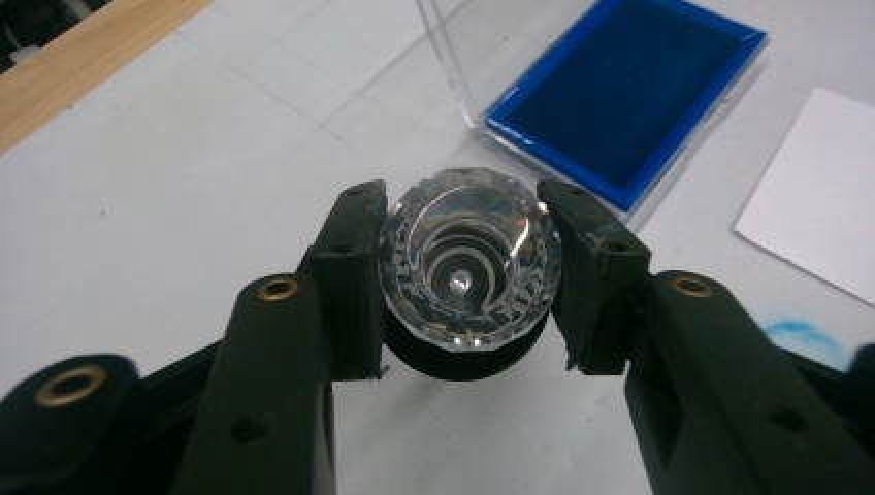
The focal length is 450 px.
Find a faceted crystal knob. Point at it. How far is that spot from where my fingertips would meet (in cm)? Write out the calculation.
Where the fingertips would meet: pixel (457, 228), depth: about 10.8 cm
Faceted crystal knob: pixel (469, 238), depth: about 9.1 cm
Forward = object depth - fingertip depth = 9.1 - 10.8 = -1.7 cm
Right of the fingertips: about 0.2 cm
Down from the fingertips: about 0.3 cm
Total distance = sqrt(forward^2 + right^2 + down^2) = sqrt((-1.7)^2 + 0.2^2 + 0.3^2) = 1.7 cm
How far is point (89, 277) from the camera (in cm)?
21.8
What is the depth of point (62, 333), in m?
0.207
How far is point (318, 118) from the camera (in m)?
0.250
